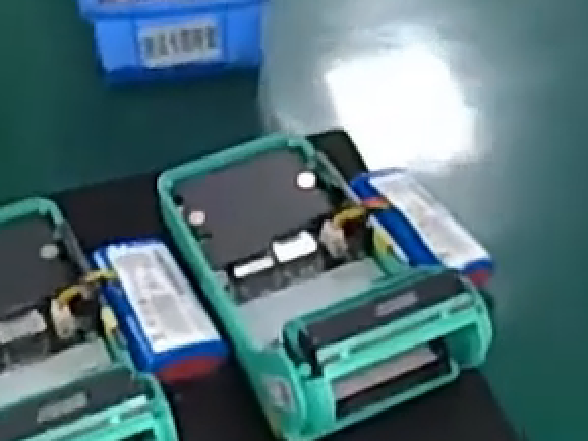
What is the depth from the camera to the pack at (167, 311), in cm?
49.6
